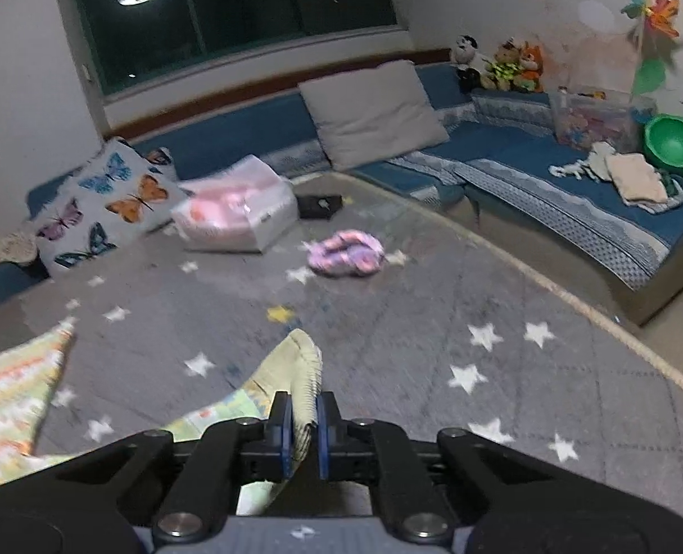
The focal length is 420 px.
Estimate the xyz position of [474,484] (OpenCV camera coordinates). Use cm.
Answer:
(2.5, 3.7, 6.7)

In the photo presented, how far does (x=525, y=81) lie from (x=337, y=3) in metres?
1.426

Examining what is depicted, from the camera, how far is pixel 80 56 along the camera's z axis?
1582 millimetres

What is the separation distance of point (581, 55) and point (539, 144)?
0.510 meters

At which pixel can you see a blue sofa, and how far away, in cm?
[556,188], 118.1 cm

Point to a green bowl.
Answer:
[672, 143]

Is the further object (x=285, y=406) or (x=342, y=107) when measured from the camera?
(x=342, y=107)

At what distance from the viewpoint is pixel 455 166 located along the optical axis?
1.532m

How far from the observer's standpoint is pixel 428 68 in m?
1.952

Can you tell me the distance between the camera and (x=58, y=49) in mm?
1370

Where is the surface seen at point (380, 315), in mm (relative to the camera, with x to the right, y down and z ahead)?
(28, 28, 299)

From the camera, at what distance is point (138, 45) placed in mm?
2033

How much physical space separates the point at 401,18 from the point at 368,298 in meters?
2.891

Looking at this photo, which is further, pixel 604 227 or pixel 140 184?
pixel 140 184

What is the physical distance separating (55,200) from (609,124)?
2.145 m

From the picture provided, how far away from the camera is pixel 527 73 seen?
173.1cm

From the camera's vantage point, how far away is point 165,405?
253 mm

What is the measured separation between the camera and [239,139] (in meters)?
1.748

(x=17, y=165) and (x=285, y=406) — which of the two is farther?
(x=17, y=165)
